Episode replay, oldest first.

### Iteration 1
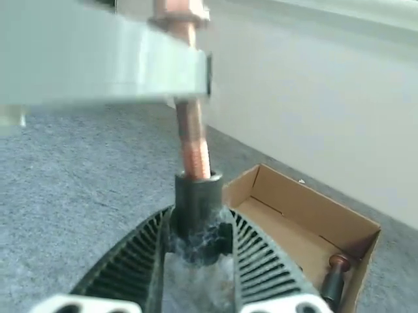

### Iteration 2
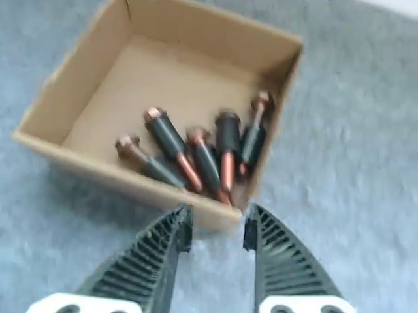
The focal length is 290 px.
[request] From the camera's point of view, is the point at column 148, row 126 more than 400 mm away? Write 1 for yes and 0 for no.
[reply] 0
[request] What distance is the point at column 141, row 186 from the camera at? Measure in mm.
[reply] 178
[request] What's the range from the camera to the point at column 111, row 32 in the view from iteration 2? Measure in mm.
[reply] 244
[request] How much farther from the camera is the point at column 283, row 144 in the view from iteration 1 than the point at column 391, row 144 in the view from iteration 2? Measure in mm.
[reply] 261
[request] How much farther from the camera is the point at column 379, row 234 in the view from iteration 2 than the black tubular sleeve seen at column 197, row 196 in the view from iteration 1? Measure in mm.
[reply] 115
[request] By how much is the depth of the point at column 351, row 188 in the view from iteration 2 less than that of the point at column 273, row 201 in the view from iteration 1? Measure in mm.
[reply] 145
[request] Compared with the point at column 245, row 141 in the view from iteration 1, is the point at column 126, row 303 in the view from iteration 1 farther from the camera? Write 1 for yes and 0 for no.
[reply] 0
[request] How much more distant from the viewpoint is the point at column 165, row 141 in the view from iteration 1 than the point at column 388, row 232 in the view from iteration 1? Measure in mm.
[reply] 103
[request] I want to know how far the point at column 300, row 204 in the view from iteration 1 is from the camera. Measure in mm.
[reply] 357
